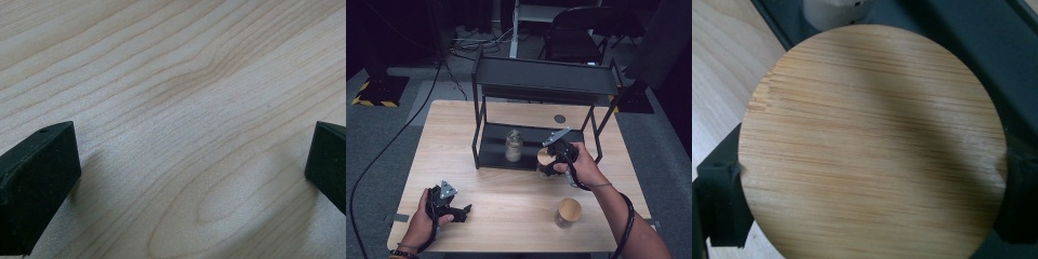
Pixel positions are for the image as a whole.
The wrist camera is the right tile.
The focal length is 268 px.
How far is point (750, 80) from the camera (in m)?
0.213
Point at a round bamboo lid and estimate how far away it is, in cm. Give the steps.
Position in the image: (873, 143)
Endpoints: (740, 141), (1005, 141)
Size in pixels = 1005 - 740 = 265 px
Physical size ≈ 6.1 cm
Depth = focal length * physical size / size in pixels = 268 * 6.1 / 265 = 6.2 cm
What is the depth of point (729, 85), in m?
0.210
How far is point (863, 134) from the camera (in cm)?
6.1
